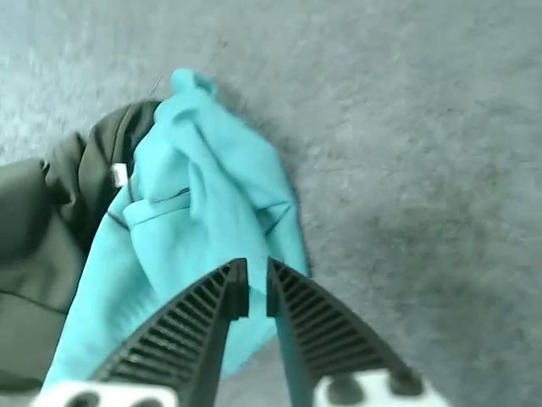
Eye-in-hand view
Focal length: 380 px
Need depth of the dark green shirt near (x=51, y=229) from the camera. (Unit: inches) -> 9.0 in
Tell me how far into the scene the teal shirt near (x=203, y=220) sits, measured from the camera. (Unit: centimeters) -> 21.7 cm
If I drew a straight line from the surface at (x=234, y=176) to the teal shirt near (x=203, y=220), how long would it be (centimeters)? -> 3.1 cm
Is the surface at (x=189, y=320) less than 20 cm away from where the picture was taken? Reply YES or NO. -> YES
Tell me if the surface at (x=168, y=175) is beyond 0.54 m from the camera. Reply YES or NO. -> NO
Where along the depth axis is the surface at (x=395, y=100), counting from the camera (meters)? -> 0.274 m
